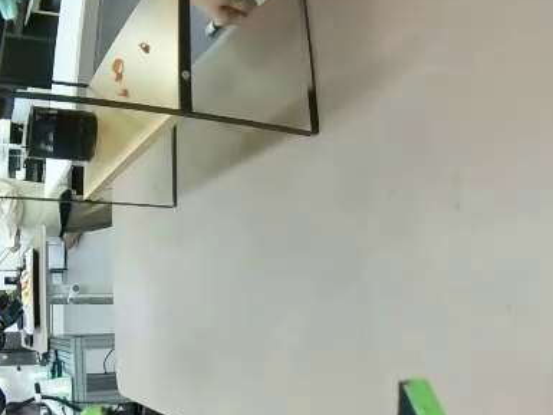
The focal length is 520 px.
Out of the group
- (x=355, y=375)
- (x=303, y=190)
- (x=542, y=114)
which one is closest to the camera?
(x=542, y=114)

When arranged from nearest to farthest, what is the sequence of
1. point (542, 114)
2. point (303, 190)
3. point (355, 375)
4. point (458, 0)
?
point (542, 114) < point (458, 0) < point (355, 375) < point (303, 190)

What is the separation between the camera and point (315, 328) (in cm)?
58.3

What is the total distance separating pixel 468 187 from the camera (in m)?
0.398

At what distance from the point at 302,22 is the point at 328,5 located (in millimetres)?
54

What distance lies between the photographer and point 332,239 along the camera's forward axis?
560mm

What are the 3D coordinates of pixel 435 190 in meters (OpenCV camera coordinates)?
(0.135, -0.016, 0.431)

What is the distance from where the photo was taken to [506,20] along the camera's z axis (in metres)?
0.364

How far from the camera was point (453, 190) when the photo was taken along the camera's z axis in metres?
0.413

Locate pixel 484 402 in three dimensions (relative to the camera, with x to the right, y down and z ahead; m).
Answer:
(0.161, 0.145, 0.359)

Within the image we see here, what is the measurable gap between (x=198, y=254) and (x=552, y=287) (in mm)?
632

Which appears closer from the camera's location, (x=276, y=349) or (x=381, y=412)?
(x=381, y=412)

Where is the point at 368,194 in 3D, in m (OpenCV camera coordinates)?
(0.091, -0.013, 0.511)

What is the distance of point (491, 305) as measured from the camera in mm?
367

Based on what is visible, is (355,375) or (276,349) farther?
(276,349)

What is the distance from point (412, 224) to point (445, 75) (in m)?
0.133

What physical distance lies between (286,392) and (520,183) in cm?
40.6

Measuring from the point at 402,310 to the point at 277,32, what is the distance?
15.99 inches

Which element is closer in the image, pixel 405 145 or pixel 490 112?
pixel 490 112

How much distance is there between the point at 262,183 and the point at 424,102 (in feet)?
0.996

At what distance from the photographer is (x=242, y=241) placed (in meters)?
0.743

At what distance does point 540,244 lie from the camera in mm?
334

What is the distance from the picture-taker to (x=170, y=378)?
96.7 centimetres
